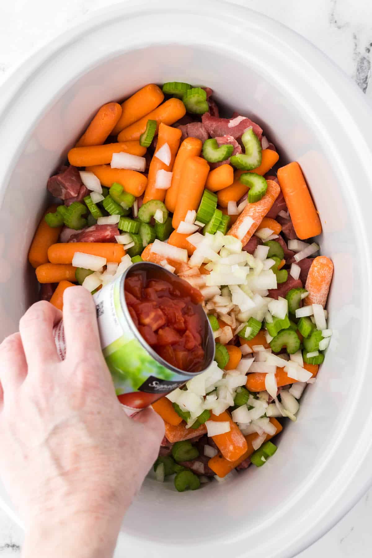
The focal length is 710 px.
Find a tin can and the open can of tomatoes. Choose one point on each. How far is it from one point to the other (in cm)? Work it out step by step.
Tin can: pixel (134, 350), depth ≈ 39.6 cm
Open can of tomatoes: pixel (149, 334), depth ≈ 41.1 cm
Offset in the image plane ≈ 1.1 cm
Depth offset = 41.1 − 39.6 = 1.5 cm
Straight-line distance = √(offset in the image plane² + depth offset²) = √(1.1² + 1.5²) = 1.9 cm
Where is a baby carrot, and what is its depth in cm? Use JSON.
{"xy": [159, 164], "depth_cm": 56.8}
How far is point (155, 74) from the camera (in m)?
0.556
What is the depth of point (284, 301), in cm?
55.3
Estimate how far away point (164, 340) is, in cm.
41.5
